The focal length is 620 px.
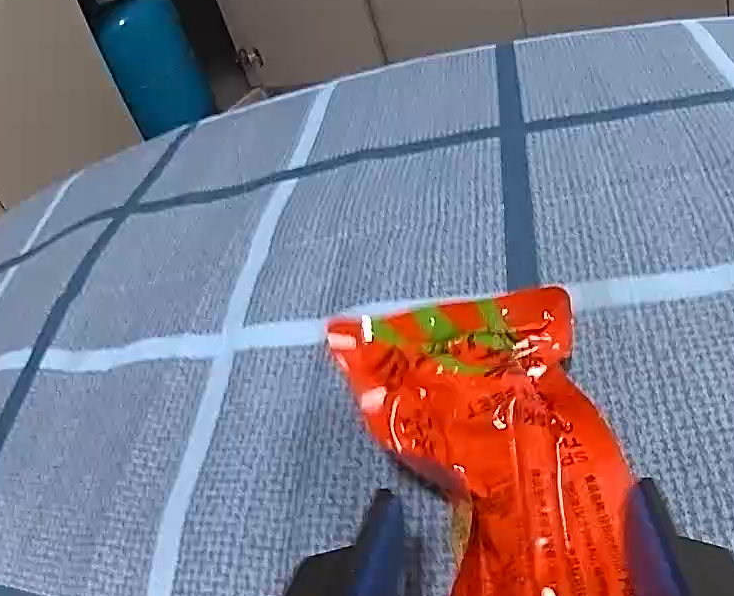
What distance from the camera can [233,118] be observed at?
14.90 inches

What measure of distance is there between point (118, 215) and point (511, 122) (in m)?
0.22

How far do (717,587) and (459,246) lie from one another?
0.15 m

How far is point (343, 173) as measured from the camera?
0.898 ft

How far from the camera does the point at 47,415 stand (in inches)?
8.73

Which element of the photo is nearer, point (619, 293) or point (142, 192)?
point (619, 293)

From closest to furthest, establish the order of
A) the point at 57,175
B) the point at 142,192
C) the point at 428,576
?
the point at 428,576 → the point at 142,192 → the point at 57,175

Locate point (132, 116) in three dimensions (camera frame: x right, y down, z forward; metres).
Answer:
(-0.663, -0.495, 1.571)

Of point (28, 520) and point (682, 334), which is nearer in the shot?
point (682, 334)

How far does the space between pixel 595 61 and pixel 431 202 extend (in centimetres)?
12.8

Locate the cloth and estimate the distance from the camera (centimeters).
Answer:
(717,190), 18.5 centimeters

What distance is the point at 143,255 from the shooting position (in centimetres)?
28.4

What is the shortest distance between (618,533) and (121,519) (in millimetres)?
144

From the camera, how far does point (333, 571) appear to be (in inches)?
3.58

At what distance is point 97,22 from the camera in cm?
144.3

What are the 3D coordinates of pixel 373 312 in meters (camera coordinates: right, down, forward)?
(0.002, 0.005, 0.200)

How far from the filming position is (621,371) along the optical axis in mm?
151

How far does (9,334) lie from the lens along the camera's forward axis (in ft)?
0.93
